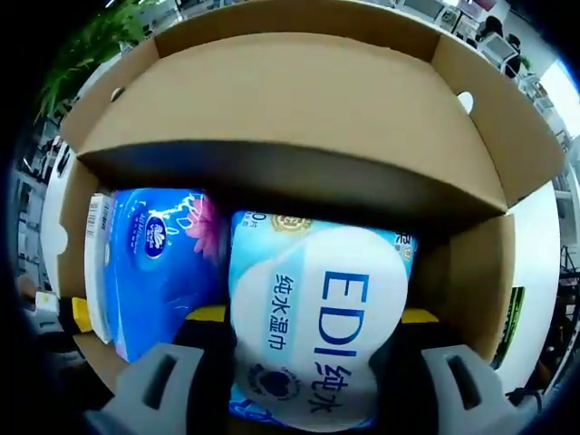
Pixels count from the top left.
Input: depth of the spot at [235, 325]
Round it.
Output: 7 centimetres
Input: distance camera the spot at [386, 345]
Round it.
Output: 6 centimetres
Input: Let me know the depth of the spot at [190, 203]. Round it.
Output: 8 centimetres
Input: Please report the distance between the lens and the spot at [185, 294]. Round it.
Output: 8 centimetres
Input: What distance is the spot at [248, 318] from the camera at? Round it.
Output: 7 centimetres
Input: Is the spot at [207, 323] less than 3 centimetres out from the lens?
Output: No
